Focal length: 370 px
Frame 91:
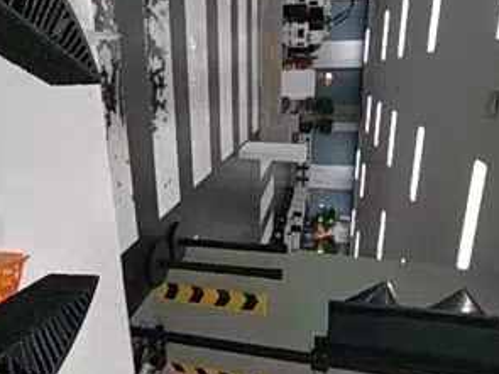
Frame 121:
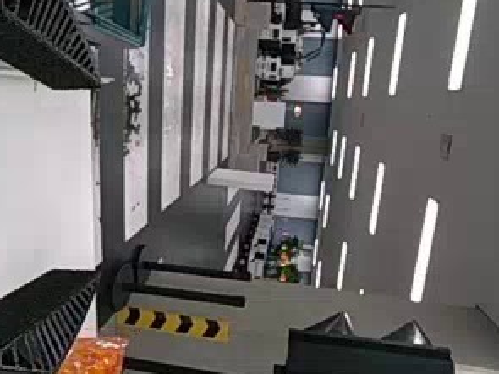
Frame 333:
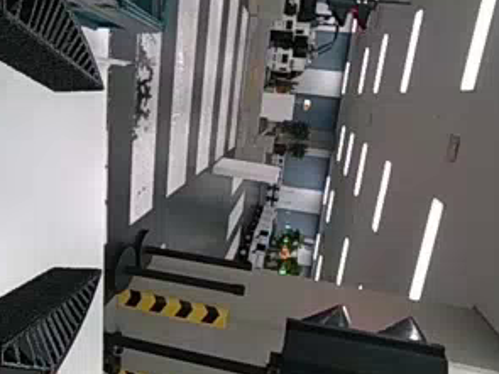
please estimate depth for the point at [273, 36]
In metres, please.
Its depth is about 8.73 m.
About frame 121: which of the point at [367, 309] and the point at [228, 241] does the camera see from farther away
The point at [228, 241], by depth.
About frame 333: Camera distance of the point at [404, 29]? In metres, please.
Close to 6.56 m.
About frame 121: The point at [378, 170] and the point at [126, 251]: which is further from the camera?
It's the point at [378, 170].
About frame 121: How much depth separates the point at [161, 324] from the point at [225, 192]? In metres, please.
Depth difference is 4.18 m.
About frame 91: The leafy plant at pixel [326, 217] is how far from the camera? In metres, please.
10.90 m or so.
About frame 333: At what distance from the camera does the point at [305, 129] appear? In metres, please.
The camera is 13.06 m from the point at [305, 129].
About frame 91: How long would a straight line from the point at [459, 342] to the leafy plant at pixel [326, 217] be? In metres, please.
9.45 m or so.
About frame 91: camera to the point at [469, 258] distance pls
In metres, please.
Depth: 3.94 m.
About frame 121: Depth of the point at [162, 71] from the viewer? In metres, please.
It's roughly 2.97 m from the lens.
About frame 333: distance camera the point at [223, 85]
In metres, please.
It's roughly 4.98 m from the lens.
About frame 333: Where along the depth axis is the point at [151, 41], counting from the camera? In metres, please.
Maybe 2.49 m.
